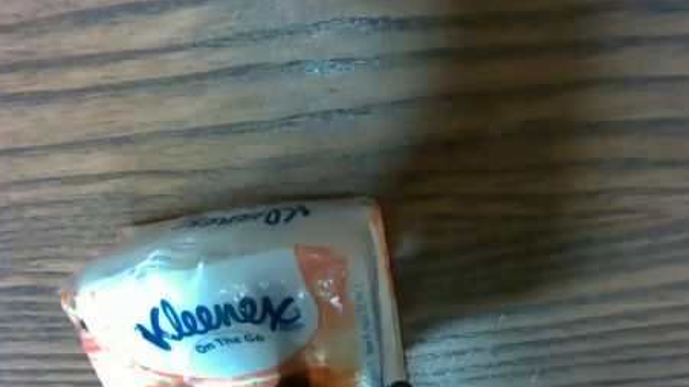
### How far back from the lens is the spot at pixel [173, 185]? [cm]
9.7 centimeters

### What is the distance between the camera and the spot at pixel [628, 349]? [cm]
9.6 centimeters

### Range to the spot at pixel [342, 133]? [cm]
8.8 centimeters

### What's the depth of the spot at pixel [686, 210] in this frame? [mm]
84 millimeters

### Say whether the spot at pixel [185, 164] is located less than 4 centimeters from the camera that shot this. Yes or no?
no

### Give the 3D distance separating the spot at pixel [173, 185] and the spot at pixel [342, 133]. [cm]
3.5 centimeters

